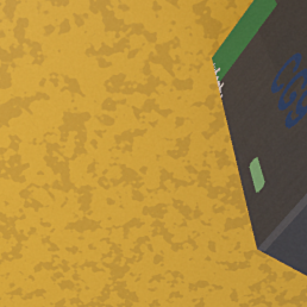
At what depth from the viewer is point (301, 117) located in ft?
0.374

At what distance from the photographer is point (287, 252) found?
10.5 centimetres

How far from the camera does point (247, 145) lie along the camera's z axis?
12.8 centimetres

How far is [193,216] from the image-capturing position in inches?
7.98

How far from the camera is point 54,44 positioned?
175mm

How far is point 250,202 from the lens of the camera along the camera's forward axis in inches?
4.53
